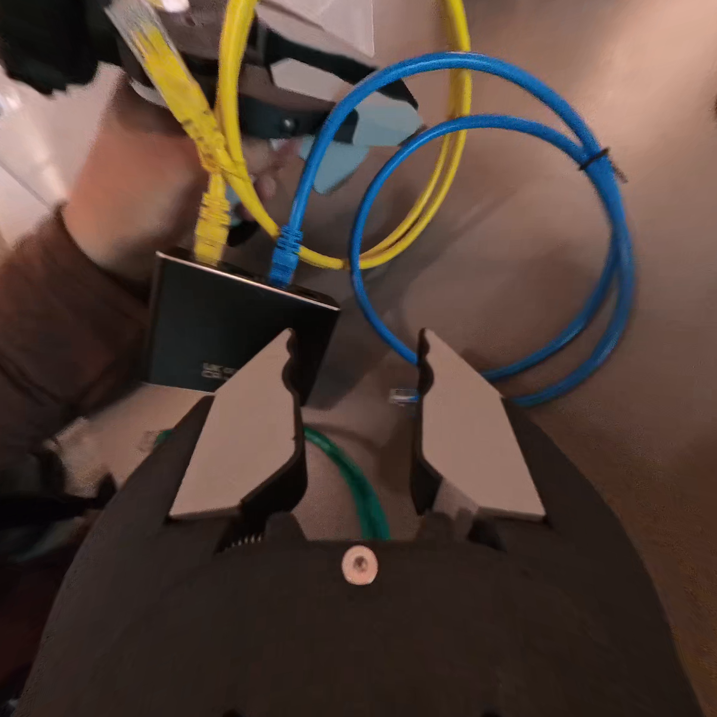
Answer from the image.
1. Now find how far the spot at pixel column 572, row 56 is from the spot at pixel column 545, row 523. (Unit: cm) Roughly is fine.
33
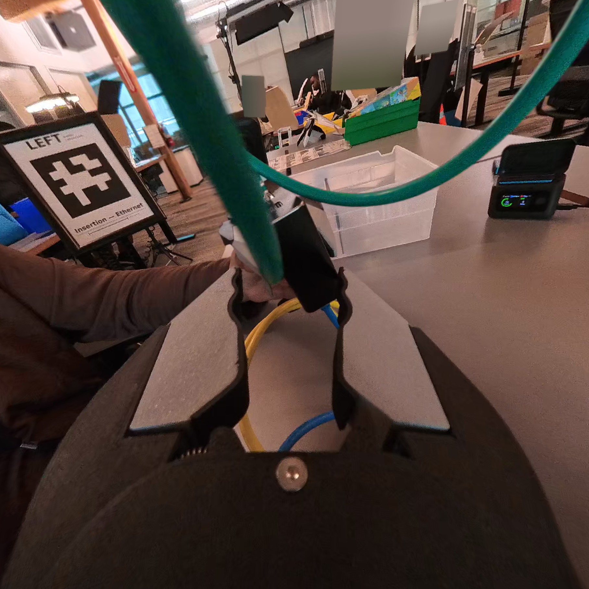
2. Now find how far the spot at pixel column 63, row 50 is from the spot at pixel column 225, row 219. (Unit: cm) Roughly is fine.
434
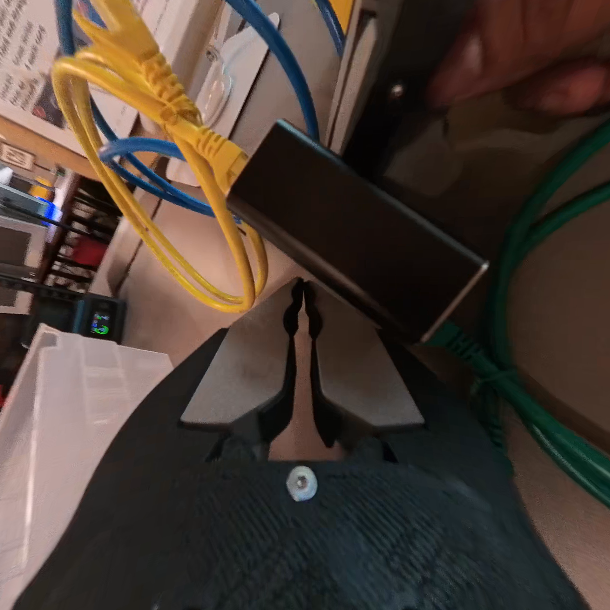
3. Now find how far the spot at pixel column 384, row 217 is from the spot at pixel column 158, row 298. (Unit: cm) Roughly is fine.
34
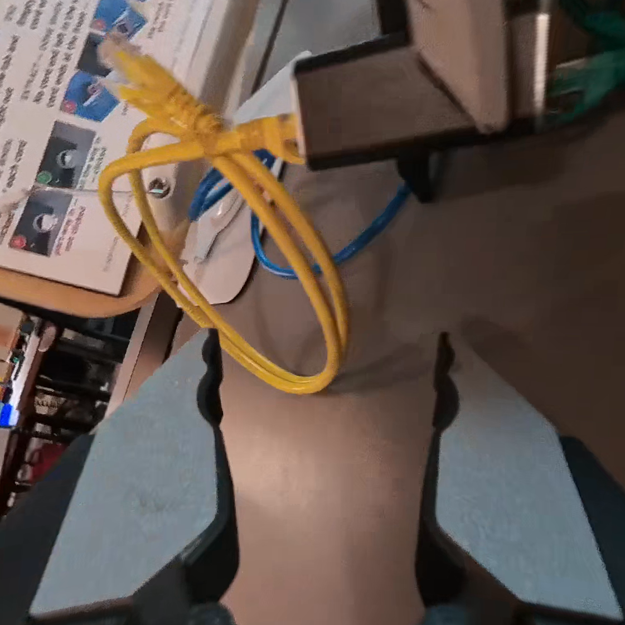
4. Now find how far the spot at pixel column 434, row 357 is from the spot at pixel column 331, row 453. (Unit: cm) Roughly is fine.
7
